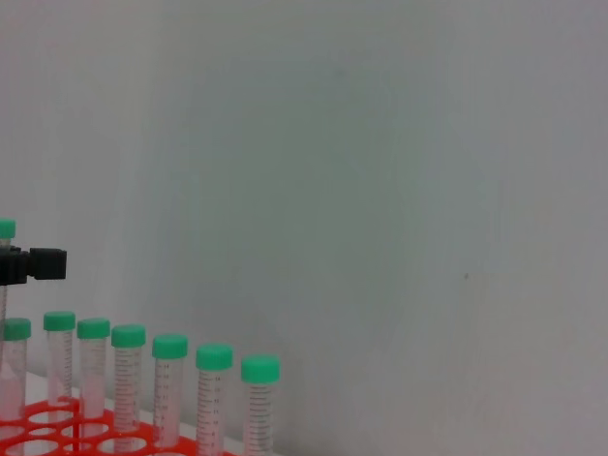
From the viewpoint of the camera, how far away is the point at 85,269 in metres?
0.588

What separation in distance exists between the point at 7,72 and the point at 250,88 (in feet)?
1.044

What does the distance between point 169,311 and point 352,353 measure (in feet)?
0.605

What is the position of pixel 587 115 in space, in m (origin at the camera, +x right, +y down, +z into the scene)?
(0.172, -0.068, 0.358)

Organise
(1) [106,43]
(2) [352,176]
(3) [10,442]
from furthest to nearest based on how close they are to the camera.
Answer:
(1) [106,43], (2) [352,176], (3) [10,442]

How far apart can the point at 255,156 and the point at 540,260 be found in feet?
0.779

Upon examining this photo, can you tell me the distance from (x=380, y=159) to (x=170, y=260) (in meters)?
0.220

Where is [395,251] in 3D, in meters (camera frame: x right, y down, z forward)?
(0.066, 0.017, 0.420)

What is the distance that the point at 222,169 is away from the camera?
505 millimetres

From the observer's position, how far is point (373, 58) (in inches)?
17.12

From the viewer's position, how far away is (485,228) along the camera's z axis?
1.271 feet

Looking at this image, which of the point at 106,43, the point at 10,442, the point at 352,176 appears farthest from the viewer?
the point at 106,43

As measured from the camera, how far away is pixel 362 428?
426mm

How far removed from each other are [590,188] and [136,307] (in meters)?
0.394

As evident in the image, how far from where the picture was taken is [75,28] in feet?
1.964

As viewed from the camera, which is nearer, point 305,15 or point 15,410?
point 15,410

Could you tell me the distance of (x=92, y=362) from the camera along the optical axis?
37.6cm

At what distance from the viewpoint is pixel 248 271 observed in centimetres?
48.7

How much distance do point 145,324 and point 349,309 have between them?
210 millimetres

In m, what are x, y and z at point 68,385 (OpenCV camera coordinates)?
(-0.156, 0.104, 0.393)

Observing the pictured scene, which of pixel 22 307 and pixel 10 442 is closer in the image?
pixel 10 442

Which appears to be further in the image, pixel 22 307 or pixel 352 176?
pixel 22 307

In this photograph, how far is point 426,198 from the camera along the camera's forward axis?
0.409 meters
